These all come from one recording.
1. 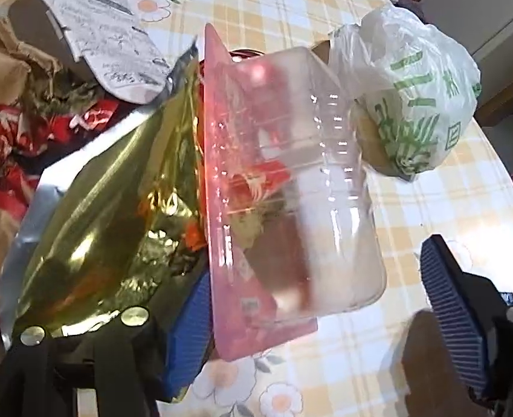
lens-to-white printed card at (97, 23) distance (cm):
18.7
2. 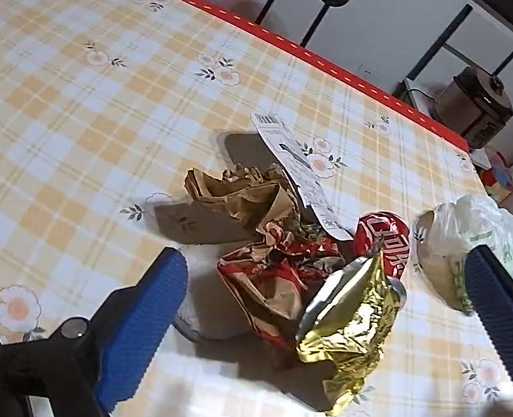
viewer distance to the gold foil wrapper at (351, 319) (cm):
25.2
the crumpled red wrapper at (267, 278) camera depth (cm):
26.3
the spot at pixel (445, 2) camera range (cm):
114.8
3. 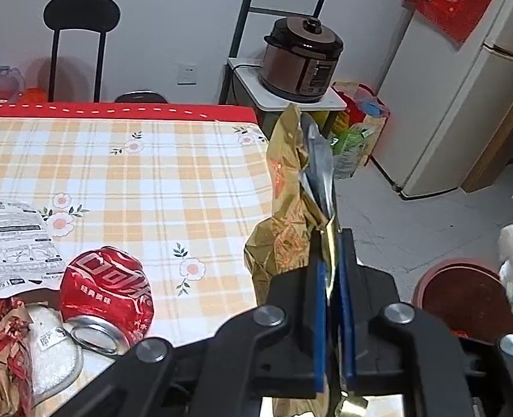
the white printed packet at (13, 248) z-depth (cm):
33.8
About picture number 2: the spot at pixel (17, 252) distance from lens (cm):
26.3
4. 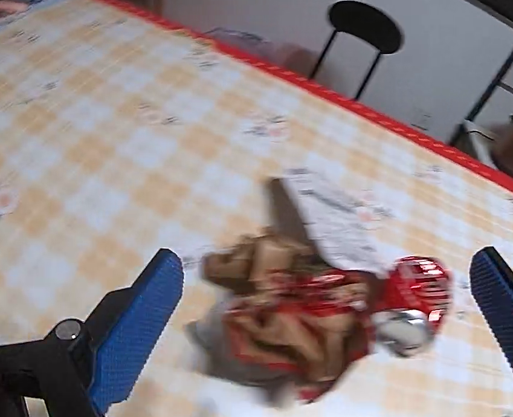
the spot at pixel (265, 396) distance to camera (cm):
30.1
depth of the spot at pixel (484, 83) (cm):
125.6
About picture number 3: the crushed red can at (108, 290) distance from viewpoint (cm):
33.4
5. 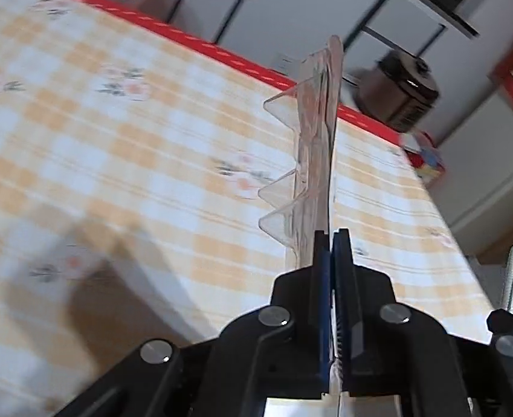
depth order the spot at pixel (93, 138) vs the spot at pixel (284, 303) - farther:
spot at pixel (93, 138)
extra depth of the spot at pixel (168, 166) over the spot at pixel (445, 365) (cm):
31.8
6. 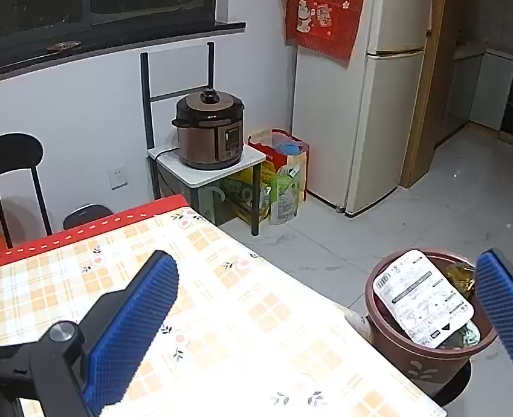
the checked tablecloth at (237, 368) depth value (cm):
46.2
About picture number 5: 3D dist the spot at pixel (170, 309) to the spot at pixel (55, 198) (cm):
13.6
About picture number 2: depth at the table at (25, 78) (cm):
34.6
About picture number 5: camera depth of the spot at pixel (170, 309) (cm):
29.5
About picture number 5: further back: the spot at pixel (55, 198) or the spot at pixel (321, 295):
spot at pixel (55, 198)
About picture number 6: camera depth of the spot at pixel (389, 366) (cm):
42.0
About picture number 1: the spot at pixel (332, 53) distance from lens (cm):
28.4
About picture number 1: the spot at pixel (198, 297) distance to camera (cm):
9.5
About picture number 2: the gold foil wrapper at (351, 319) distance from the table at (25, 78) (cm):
40.7
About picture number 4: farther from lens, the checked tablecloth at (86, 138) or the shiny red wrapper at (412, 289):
checked tablecloth
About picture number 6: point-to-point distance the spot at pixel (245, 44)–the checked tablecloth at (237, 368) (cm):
161.1
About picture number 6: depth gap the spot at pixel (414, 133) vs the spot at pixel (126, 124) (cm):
42.9
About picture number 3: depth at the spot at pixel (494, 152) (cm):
169.2
